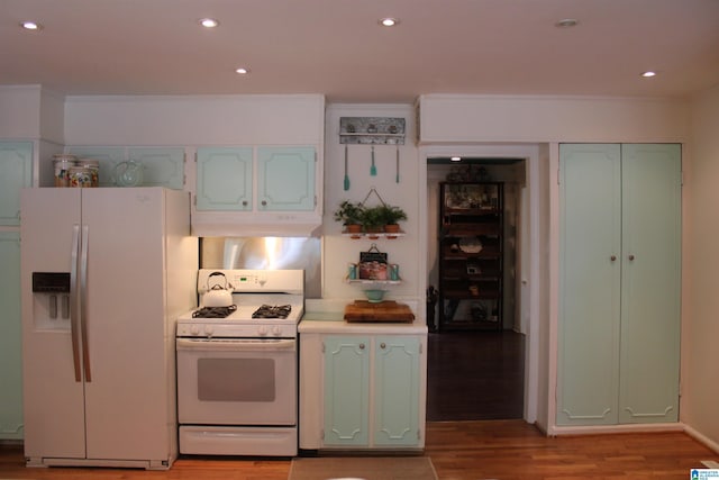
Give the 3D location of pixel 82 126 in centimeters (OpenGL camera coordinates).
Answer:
(-201, 82, -339)

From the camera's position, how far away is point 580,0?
192 cm

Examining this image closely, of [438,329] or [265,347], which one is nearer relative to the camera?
[265,347]

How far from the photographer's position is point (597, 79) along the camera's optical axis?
295 centimetres

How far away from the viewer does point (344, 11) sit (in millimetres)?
2033

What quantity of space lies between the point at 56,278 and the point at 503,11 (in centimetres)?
294

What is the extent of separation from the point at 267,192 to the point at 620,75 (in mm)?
2413

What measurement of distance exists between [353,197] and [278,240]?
670 mm

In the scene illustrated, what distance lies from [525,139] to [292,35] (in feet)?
6.17

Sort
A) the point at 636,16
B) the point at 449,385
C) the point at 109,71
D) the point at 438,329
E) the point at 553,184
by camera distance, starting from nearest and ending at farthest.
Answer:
1. the point at 636,16
2. the point at 109,71
3. the point at 553,184
4. the point at 449,385
5. the point at 438,329

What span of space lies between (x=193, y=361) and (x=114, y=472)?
32.2 inches

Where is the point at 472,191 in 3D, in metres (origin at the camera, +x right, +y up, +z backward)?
(1.60, 0.68, -6.61)

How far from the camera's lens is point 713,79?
2.96 meters

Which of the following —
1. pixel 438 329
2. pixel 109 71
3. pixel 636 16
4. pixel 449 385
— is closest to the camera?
pixel 636 16

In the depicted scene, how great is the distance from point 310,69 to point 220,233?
135 cm

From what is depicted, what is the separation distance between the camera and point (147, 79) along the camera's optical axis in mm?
2975

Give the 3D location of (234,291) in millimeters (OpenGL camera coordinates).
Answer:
(-952, -393, -3551)

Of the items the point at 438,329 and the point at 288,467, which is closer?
the point at 288,467

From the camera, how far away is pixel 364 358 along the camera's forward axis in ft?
10.2

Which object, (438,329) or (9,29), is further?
(438,329)

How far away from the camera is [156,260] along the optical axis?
2.91m

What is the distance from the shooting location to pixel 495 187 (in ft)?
21.7

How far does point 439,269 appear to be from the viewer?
6.70 meters
